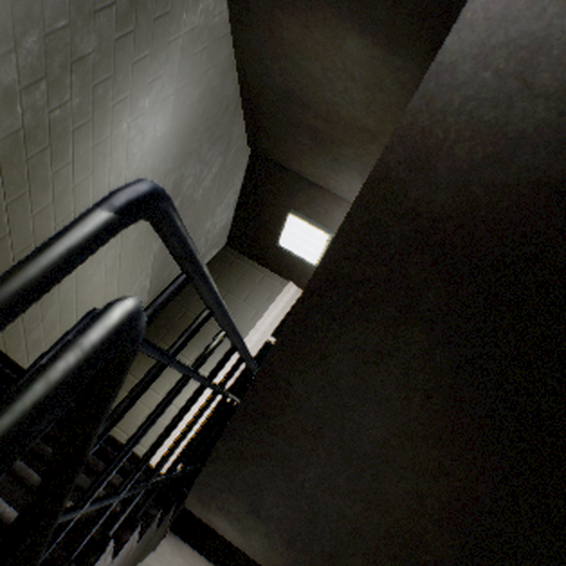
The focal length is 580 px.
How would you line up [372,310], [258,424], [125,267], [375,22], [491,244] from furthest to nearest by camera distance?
[125,267] → [375,22] → [258,424] → [372,310] → [491,244]

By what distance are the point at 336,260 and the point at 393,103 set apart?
167 cm

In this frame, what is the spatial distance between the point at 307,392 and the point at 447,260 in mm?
863

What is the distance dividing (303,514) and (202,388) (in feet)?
4.01

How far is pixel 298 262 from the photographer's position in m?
6.48

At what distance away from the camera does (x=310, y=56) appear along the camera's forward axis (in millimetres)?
3816

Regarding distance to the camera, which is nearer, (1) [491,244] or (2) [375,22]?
(1) [491,244]

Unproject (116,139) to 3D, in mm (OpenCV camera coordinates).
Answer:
(-1027, -881, 3398)

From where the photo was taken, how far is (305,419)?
278 cm

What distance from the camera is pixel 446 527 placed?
270 centimetres

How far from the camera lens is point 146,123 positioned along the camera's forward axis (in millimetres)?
3634

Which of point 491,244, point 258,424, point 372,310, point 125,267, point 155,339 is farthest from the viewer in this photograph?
point 155,339

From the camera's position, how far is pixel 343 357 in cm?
267

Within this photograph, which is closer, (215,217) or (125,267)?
(125,267)

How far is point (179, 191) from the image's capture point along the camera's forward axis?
473cm

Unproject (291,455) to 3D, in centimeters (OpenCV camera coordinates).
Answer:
(2, 83, 284)

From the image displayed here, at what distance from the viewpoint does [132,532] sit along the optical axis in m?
2.08

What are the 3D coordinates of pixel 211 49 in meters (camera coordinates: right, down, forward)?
(-0.50, -1.61, 3.91)

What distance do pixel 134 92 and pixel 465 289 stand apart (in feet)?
7.03

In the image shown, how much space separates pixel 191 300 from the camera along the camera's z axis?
6.21 metres

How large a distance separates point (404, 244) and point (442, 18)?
1.27 m

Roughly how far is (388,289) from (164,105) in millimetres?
2075

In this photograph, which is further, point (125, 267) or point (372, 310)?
point (125, 267)
